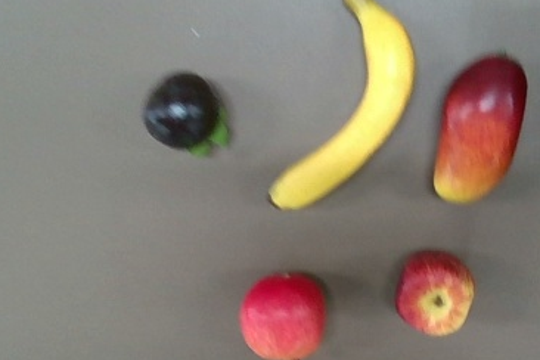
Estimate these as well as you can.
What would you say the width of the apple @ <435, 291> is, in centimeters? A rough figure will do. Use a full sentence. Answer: A gripper closing on the apple @ <435, 291> needs an opening of about 6 centimeters.
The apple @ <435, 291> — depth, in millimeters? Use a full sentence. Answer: From the viewpoint of this photo, the apple @ <435, 291> is 477 millimeters away.
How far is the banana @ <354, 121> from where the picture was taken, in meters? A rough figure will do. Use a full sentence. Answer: The estimated depth of the banana @ <354, 121> from the camera is 0.46 meters.
